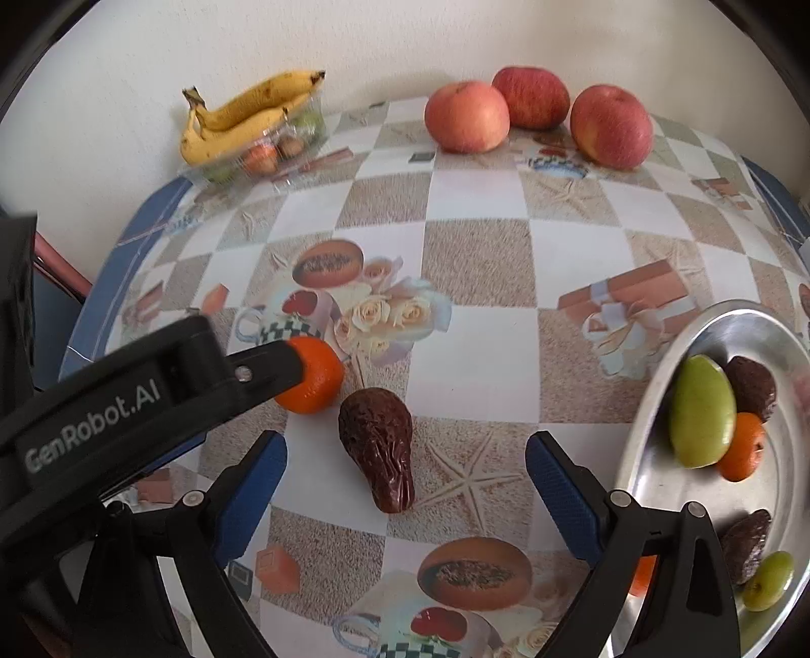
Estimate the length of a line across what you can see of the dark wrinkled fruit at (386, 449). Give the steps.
Actual size ≈ 2.6 cm
Endpoints: (347, 451), (410, 449)
Size in pixels = √((410 - 347)² + (451 - 449)²) = 63 px
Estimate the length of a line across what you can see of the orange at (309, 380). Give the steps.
Actual size ≈ 3.7 cm
Endpoints: (303, 413), (319, 339)
Size in pixels = √((319 - 303)² + (413 - 339)²) = 76 px
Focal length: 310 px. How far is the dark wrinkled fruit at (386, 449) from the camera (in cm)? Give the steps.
Depth = focal length · actual size / size in pixels = 310 · 2.6 / 63 = 12.8 cm
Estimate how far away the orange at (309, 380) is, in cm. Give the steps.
Depth = focal length · actual size / size in pixels = 310 · 3.7 / 76 = 15.1 cm
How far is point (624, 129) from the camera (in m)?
0.144
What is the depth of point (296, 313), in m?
0.188
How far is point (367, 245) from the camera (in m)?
0.195
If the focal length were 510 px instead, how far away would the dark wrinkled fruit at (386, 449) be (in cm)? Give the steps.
Depth = focal length · actual size / size in pixels = 510 · 2.6 / 63 = 21.0 cm
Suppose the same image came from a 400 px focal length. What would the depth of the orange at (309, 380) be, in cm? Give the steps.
Depth = focal length · actual size / size in pixels = 400 · 3.7 / 76 = 19.5 cm
